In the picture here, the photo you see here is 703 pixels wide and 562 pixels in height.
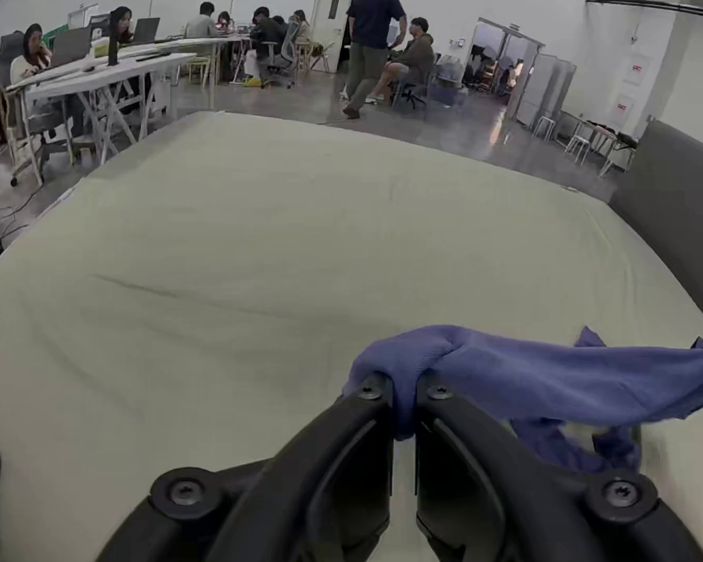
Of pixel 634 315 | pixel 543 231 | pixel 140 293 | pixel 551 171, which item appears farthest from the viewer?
pixel 551 171

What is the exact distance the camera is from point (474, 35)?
4.510 m

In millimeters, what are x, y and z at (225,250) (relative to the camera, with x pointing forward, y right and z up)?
(499, -223, 48)

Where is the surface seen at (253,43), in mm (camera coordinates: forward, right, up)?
(3189, -1545, 3240)

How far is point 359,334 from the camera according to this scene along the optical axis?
0.420 meters

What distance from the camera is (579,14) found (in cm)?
344.2

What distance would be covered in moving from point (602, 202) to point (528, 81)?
6240mm

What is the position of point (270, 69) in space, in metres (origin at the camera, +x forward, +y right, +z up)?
(3.528, -1.299, 2.986)

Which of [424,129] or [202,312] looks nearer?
[202,312]

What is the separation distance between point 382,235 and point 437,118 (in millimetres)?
4243

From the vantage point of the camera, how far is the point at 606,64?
13.349ft

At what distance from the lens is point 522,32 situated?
419.4 cm

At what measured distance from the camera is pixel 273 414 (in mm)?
321

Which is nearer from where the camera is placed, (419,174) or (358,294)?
(358,294)

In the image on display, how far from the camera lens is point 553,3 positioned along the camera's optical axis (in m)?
3.480

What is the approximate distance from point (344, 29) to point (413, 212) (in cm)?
654.6

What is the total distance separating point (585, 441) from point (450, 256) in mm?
420

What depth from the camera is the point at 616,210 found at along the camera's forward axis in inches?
39.53

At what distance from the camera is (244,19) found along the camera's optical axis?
4631mm

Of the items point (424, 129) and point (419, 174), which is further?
point (424, 129)

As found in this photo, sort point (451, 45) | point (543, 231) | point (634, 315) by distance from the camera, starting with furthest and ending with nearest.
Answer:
1. point (451, 45)
2. point (543, 231)
3. point (634, 315)

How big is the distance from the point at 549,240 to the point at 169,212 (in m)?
0.938

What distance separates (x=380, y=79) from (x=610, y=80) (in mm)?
6748
